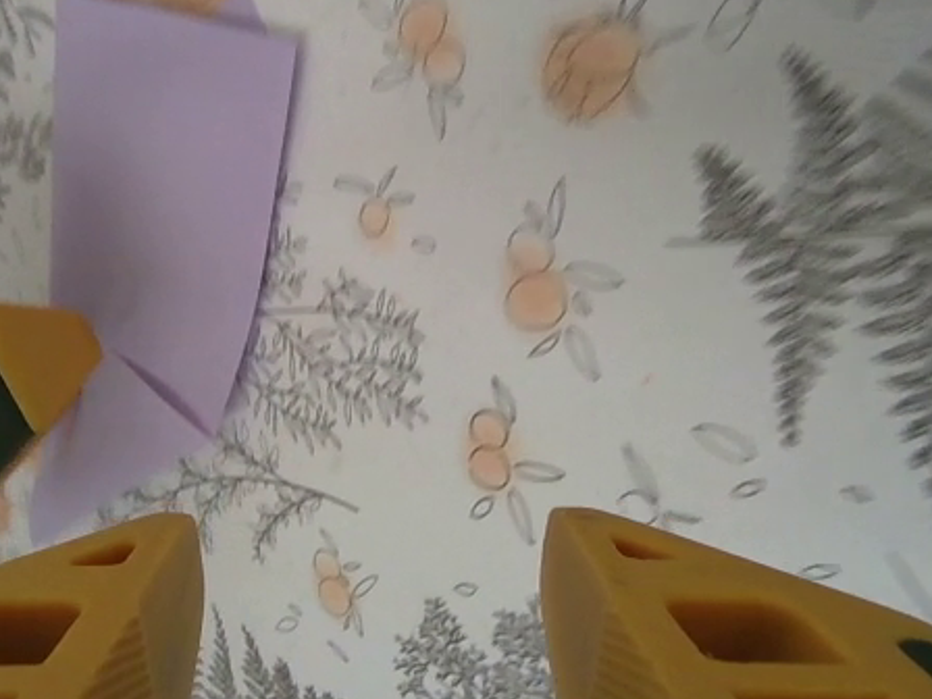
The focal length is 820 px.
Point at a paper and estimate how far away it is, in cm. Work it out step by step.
Location: (169, 111)
Opposite edges: (153, 473), (178, 16)
Size in pixels = √((178 − 153)² + (473 − 16)²) = 458 px
Real size ≈ 13.4 cm
Distance = focal length × real size / size in pixels = 820 × 13.4 / 458 = 24.0 cm
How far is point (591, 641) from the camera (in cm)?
7.7
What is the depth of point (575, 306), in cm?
15.3
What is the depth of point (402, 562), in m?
0.185
